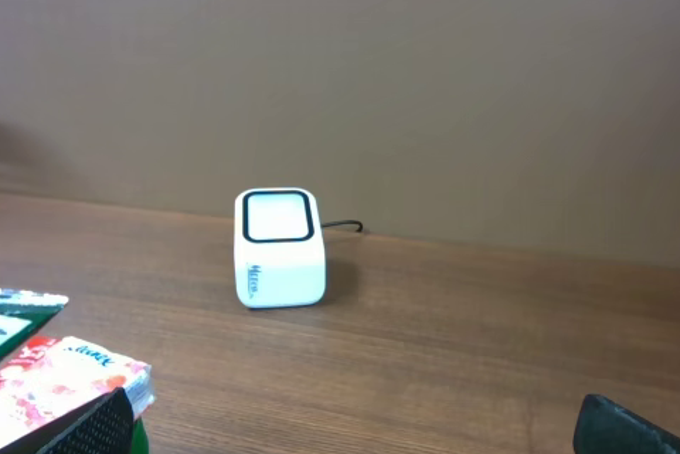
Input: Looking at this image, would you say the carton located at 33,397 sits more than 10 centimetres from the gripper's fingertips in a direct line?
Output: Yes.
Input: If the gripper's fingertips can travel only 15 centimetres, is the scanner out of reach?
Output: Yes.
